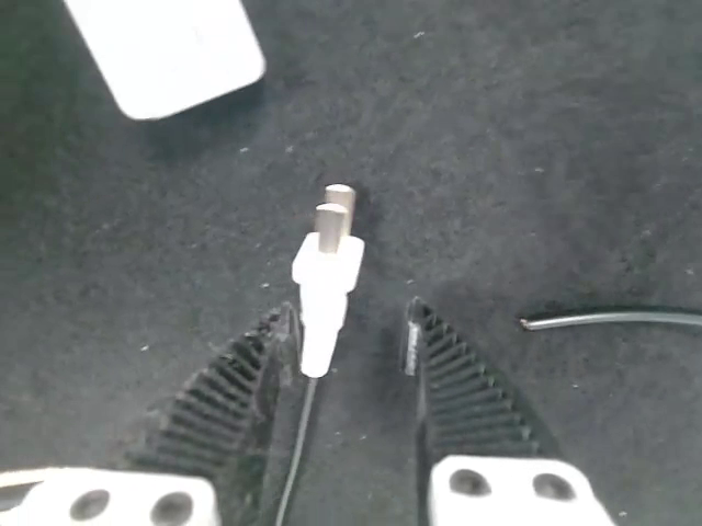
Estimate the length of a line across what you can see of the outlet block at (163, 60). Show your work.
Actual size ≈ 3.8 cm
Edges: (93, 60), (264, 60)
Size in the image = 264 - 93 = 171 px
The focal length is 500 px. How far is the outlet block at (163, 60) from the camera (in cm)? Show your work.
Depth = focal length · actual size / size in the image = 500 · 3.8 / 171 = 11.1 cm
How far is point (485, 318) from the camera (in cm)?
14.5
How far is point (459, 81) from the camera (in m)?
0.123
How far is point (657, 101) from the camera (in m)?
0.128
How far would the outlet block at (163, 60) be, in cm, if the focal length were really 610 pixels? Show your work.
Depth = focal length · actual size / size in the image = 610 · 3.8 / 171 = 13.6 cm
